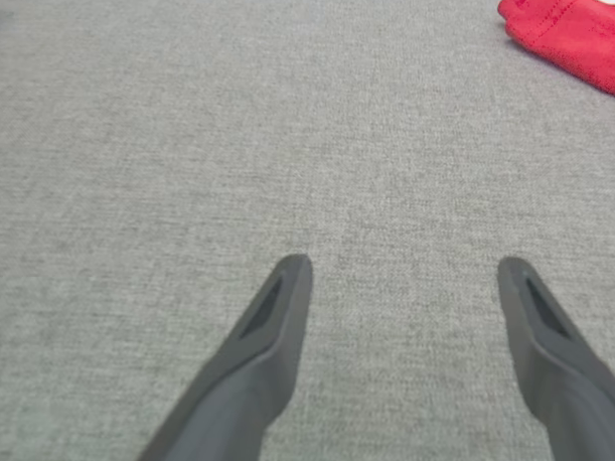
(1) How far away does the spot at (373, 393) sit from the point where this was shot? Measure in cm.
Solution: It's about 12.1cm away.
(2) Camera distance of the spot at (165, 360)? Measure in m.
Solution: The depth is 0.133m.
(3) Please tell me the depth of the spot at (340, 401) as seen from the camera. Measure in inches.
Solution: Roughly 4.8in.
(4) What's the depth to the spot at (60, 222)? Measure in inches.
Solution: Somewhere near 6.6in.
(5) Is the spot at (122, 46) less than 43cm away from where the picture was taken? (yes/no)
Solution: yes
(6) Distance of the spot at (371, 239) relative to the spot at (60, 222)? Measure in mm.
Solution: I get 94mm.
